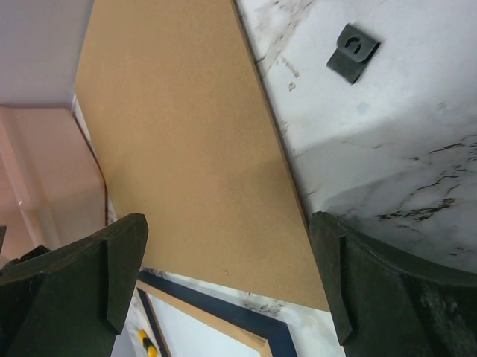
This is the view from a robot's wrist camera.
Is the small black clip @ (x=353, y=52) rightward of where the gripper currently is? True or false?
True.
Give the along-axis distance from the fingertip plane to the small black clip @ (x=353, y=52). (Unit: cm)
2.8 cm.
